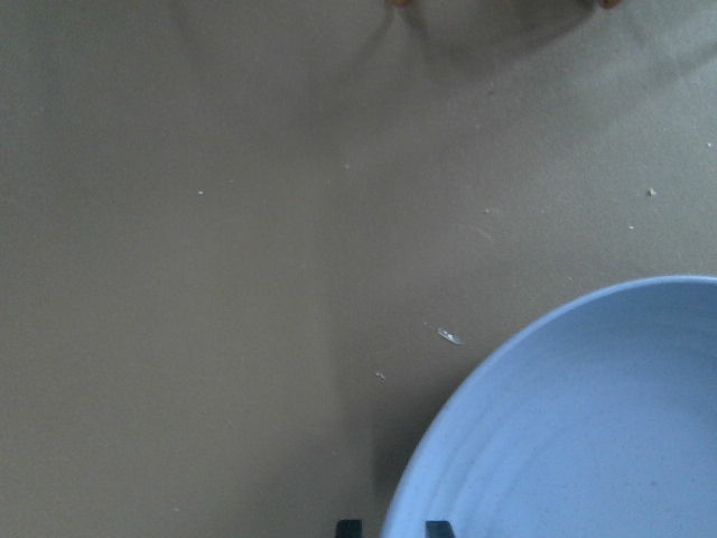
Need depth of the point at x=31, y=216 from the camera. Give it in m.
Roughly 0.169 m.
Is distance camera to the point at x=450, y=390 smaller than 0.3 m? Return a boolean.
true
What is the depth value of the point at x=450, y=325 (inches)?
It's about 7.5 in away.
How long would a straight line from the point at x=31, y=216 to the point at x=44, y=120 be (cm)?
My estimate is 3.3 cm.
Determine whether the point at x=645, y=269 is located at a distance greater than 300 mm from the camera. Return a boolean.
false
